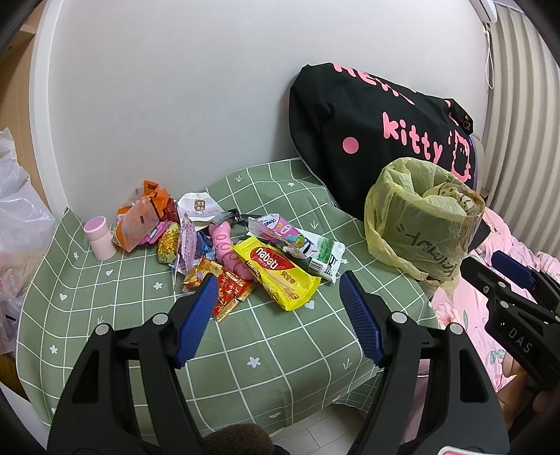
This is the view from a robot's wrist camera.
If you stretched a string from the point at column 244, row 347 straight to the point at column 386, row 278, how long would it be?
About 230 mm.

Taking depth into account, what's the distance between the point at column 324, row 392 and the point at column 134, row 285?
About 300 mm.

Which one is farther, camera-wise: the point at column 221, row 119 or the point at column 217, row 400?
The point at column 221, row 119.

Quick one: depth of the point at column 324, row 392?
About 200 mm.

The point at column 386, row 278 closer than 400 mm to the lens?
Yep.

